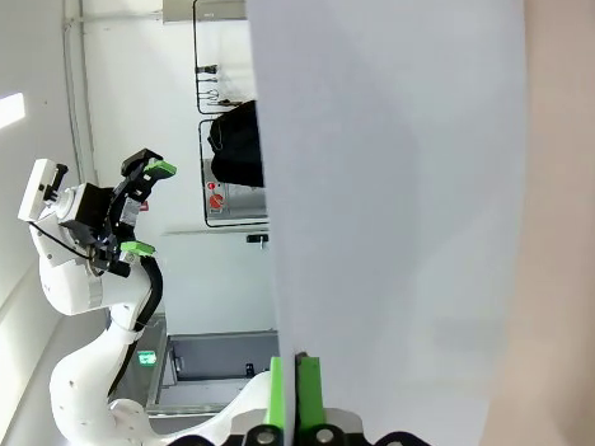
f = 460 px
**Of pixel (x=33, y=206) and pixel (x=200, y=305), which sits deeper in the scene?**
Pixel (x=200, y=305)

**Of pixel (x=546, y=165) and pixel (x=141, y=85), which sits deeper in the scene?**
Pixel (x=141, y=85)

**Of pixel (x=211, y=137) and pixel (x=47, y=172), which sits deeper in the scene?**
Pixel (x=211, y=137)

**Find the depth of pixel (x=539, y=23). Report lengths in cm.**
Approx. 29.9 centimeters

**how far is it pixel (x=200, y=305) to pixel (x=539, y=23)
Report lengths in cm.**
Approx. 489.6 centimeters

